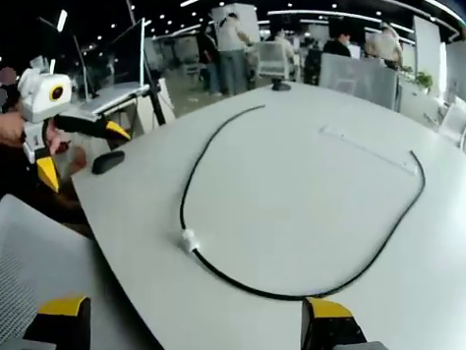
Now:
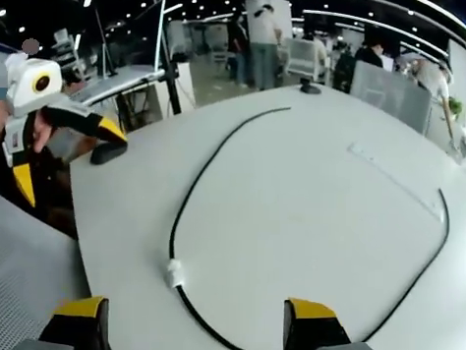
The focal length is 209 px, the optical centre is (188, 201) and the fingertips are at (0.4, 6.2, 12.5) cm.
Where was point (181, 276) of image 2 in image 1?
[195, 241]
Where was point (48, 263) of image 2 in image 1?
[69, 258]
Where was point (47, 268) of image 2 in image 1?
[69, 262]
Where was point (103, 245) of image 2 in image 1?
[119, 234]
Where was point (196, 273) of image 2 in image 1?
[208, 244]
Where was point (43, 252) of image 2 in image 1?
[63, 249]
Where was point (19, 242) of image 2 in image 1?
[40, 240]
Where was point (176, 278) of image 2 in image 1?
[191, 243]
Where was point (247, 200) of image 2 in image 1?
[239, 180]
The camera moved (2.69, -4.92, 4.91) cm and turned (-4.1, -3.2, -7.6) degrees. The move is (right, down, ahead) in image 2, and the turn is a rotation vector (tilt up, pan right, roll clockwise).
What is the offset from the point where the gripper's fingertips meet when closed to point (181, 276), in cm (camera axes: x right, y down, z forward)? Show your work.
Match in image 1: (195, 241)
Lens distortion: small
With the camera's turn undone = (195, 241) rotated by (4.1, 3.2, 7.6) degrees = (202, 227)
Disparity in y = 227 − 276 = -49 px
Pixels from centre = 227 − 201 = 26 px
Depth = (focal length × move down − pixels from centre × move ahead) / disparity = (209 × (-4.92) − 26 × 4.91) / (-49) = (-1028.28 − 127.66) / (-49) = -1155.94 / (-49) = 23.6 cm
Right of the camera ≈ -0.9 cm
Down from the camera ≈ 9.0 cm
Offset = (right, down, depth) − fingertips = (-0.9, 9.0, 23.6) − (0.4, 6.2, 12.5) = (-1.3, 2.8, 11.1) cm
Is that point where the fingertips would close? no
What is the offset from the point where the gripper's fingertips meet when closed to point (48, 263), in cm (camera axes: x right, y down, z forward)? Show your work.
Match in image 1: (69, 258)
Lens distortion: too large to triangulate
Estimated depth ≈ 25.2 cm
Right of the camera ≈ -21.1 cm
Down from the camera ≈ 9.5 cm
Offset = (right, down, depth) − fingertips = (-21.1, 9.5, 25.2) − (0.4, 6.2, 12.5) = (-21.5, 3.3, 12.7) cm
Is that point where the fingertips would close? no
